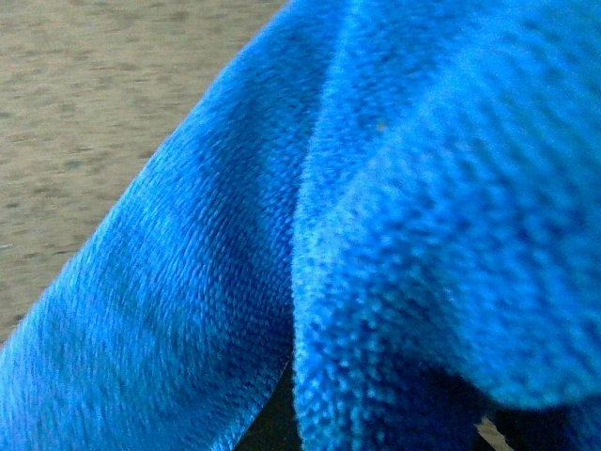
### What's the camera's distance to point 575,165 (centimetres)? Tell me briefly.
Looks like 4.4 cm.

### Point 432,274 — depth (centimetres)? Answer in a sentence.
I'd estimate 5.5 cm.

### Point 242,419 and point 556,178: which is further from the camera? Answer in a sentence.
Point 242,419 is further away.

### Camera-to-point 440,221 range (centimetres)? Answer in a sentence.
The camera is 5.1 cm from point 440,221.

### Point 289,405: less than 10 cm from camera?
yes

### Depth reading at point 557,204 (centimetres)? Answer in a sentence.
It's 4.4 cm away.

### I'd like to know the distance between point 440,221 and point 575,165. Report lengths in centimetres. Answer in a sentence.
It comes to 1.6 cm.

### need distance point 557,204 to point 556,178
Report lengths in centimetres. Answer in a sentence.
That's roughly 0.3 cm.

